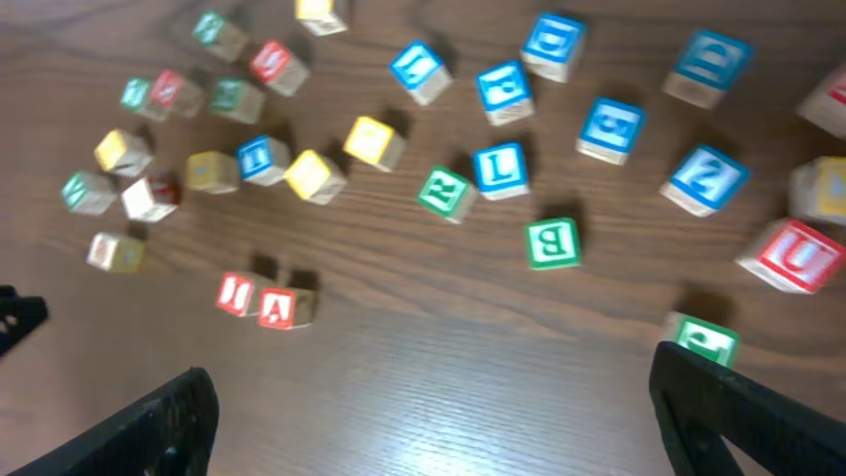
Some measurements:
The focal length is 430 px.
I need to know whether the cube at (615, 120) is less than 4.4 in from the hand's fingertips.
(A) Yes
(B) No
B
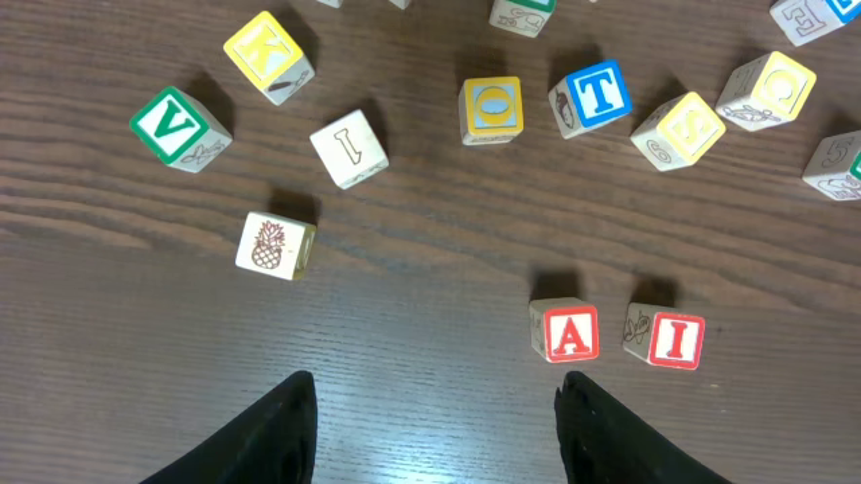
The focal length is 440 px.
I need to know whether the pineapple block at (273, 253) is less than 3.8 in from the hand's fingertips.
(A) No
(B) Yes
A
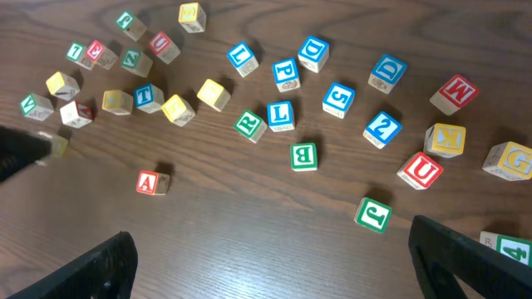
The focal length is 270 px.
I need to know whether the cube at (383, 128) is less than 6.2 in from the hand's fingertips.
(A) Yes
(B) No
B
